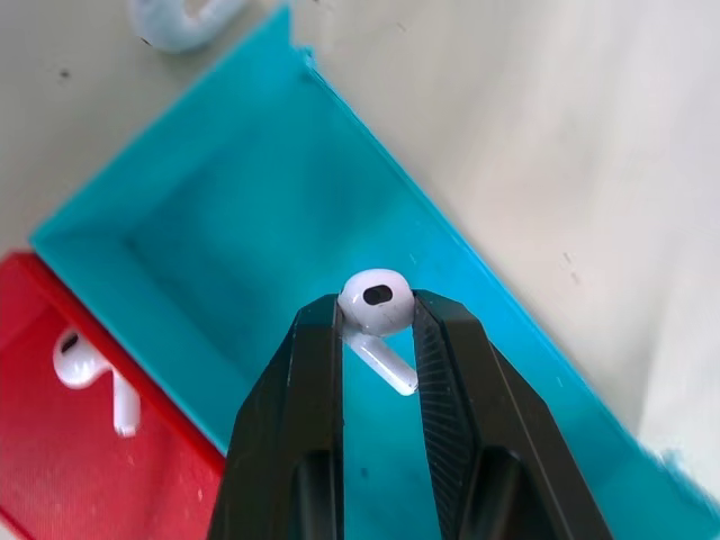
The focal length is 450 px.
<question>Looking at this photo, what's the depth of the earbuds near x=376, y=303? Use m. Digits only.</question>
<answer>0.098</answer>
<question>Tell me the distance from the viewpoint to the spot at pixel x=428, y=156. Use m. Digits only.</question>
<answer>0.191</answer>
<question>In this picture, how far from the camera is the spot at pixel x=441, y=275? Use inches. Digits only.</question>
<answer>7.4</answer>
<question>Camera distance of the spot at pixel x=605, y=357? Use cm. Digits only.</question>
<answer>19.8</answer>
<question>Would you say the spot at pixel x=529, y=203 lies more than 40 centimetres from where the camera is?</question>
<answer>No.</answer>
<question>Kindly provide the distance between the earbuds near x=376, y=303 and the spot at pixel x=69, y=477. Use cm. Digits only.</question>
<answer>16.1</answer>
